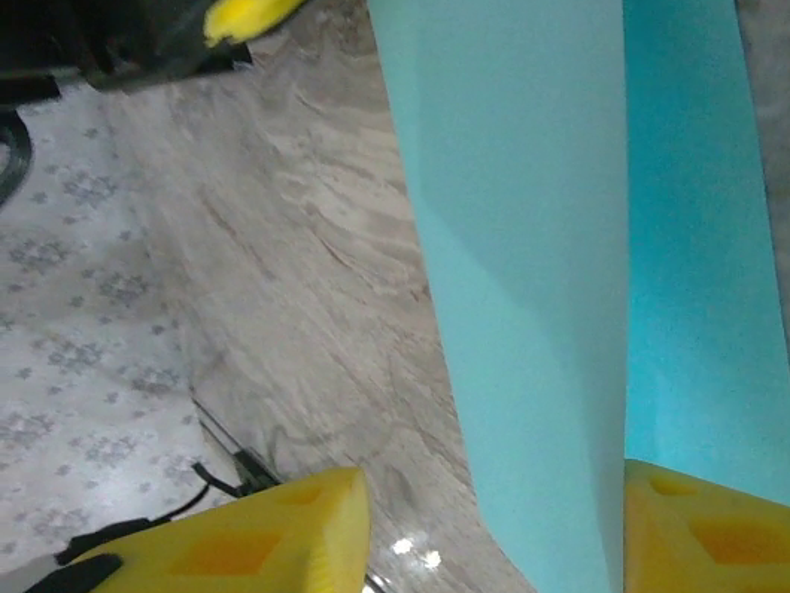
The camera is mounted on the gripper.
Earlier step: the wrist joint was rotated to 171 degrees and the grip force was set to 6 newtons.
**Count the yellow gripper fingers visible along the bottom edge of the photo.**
There are two yellow gripper fingers along the bottom edge.

**Would moving the gripper 30 mm in its pointing direction leave it still before the spot @ <522, 210>? Reply YES or NO.**
YES.

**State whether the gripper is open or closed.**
The gripper is open.

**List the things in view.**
In view are a folded light-blue sheet, a marbled brown-grey surface, a pale floral-patterned surface, yellow gripper fingers, a dark object with a yellow part at the top left, and some black cables.

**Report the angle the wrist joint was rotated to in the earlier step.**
171 degrees

